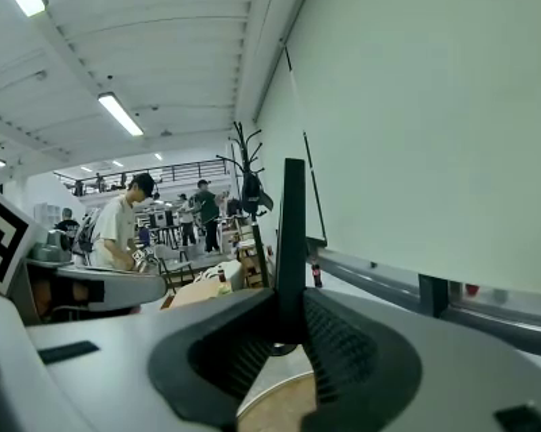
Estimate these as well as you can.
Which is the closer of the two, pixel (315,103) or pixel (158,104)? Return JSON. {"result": "pixel (315,103)"}
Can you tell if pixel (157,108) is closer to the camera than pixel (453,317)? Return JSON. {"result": false}
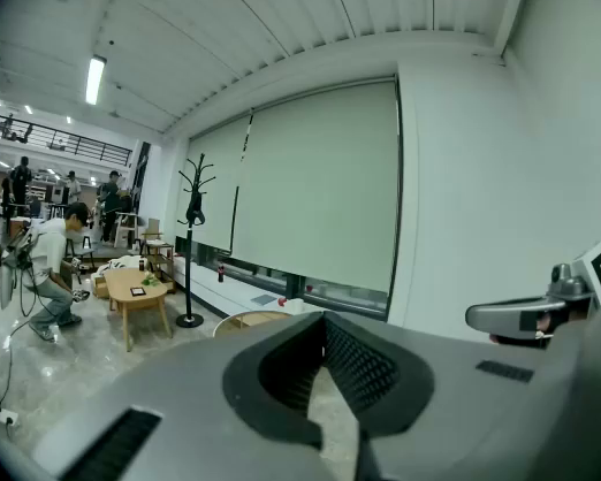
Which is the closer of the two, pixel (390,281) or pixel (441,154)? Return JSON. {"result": "pixel (441,154)"}
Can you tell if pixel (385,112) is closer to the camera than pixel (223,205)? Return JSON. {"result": true}
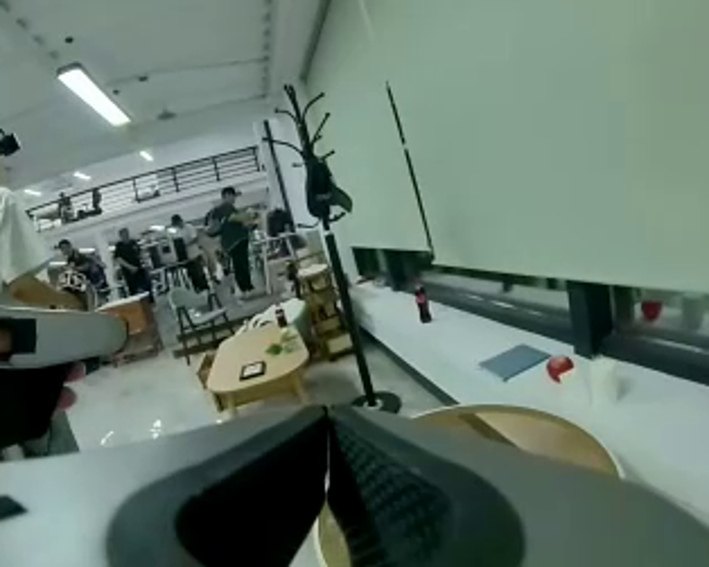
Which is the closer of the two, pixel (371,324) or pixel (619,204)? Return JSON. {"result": "pixel (619,204)"}
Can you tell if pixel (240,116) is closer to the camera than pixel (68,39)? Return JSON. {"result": false}
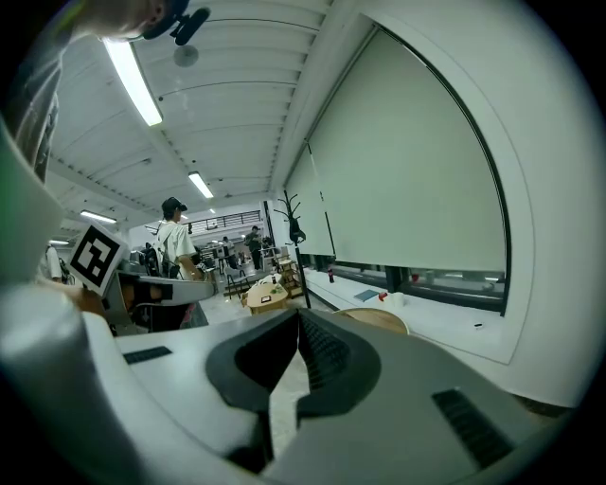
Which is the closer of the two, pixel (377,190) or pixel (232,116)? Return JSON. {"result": "pixel (377,190)"}
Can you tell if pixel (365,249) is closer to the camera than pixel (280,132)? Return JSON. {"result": true}
